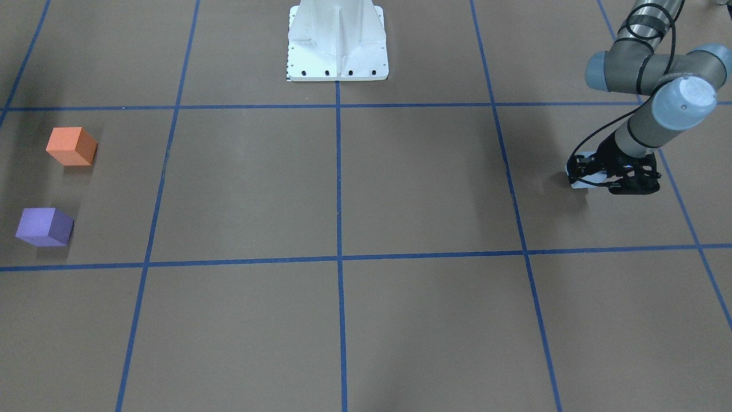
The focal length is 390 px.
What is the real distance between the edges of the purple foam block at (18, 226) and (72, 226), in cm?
8.5
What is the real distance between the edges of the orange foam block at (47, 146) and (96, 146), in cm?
8.7
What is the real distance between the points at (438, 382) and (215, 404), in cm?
41.1
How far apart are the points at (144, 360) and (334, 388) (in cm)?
35.9
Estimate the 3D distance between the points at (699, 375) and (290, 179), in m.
0.926
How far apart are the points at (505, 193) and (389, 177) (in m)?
0.275
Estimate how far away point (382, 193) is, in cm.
90.4
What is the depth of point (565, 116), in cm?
102.2
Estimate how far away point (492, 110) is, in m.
1.017
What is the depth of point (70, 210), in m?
0.847
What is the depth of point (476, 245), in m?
0.860
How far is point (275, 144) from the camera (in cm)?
94.1
